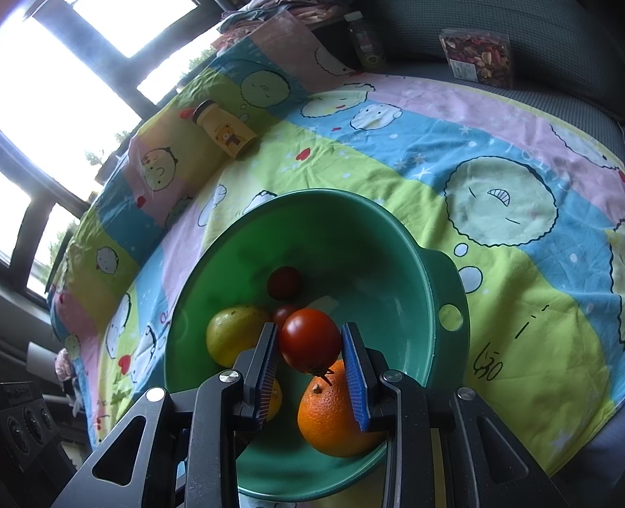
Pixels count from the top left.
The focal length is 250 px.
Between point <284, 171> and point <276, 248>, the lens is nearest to point <276, 248>.
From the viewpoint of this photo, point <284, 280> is 222 millimetres away.
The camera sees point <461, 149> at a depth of 224 millimetres.
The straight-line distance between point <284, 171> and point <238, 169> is 129 millimetres.
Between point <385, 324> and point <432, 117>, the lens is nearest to point <385, 324>.
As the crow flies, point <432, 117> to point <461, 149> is 82 millimetres.
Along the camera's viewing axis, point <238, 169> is 424 millimetres out.
